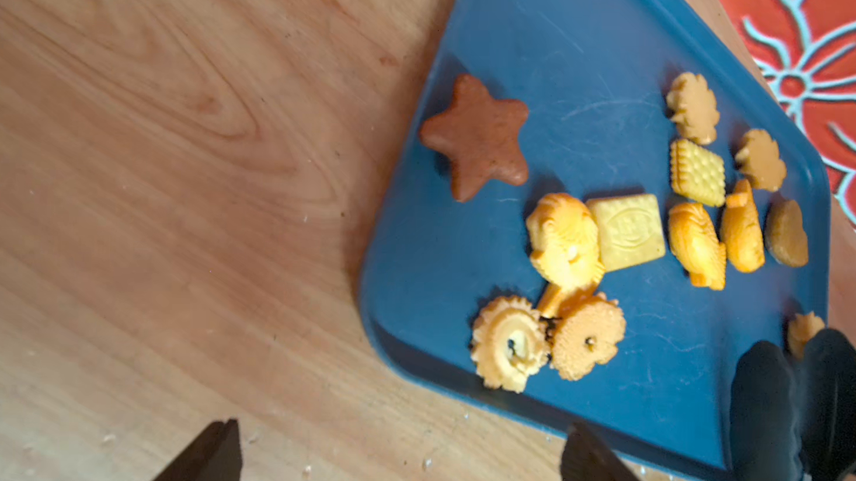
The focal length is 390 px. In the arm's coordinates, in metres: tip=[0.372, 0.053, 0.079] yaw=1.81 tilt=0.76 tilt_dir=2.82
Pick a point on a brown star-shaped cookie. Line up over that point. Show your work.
Brown star-shaped cookie: pixel (475, 132)
Going straight down, the gripper lands at: (330, 385)
Offset right in the image ≈ 0.055 m
Offset up in the image ≈ 0.096 m
Image right, in the arm's axes = (cos(yaw), sin(yaw)) = (cos(1.81), sin(1.81)) = (-0.237, 0.972)
Image up, in the arm's axes = (-sin(yaw), cos(yaw)) = (-0.972, -0.237)
Move = offset right · image right + offset up · image up = 0.055 · (-0.237, 0.972) + 0.096 · (-0.972, -0.237) = (-0.106, 0.031) m
New position = tip + move = (0.372, 0.053) + (-0.106, 0.031) = (0.266, 0.084) m
Length of the move = √((-0.106)² + 0.031²) = 0.110 m
Lined up to begin with (within 0.02 m)? 0.110 ≥ 0.02, so no
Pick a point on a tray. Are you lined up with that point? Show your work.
Tray: pixel (573, 30)
Going straight down, the gripper lands at: (330, 385)
Offset right in the image ≈ 0.138 m
Offset up in the image ≈ 0.172 m
Image right, in the arm's axes = (cos(yaw), sin(yaw)) = (cos(1.81), sin(1.81)) = (-0.237, 0.972)
Image up, in the arm's axes = (-sin(yaw), cos(yaw)) = (-0.972, -0.237)
Move = offset right · image right + offset up · image up = 0.138 · (-0.237, 0.972) + 0.172 · (-0.972, -0.237) = (-0.200, 0.093) m
New position = tip + move = (0.372, 0.053) + (-0.200, 0.093) = (0.172, 0.146) m
Length of the move = √((-0.200)² + 0.093²) = 0.221 m
Lined up (within 0.02 m)? 0.221 ≥ 0.02, so no
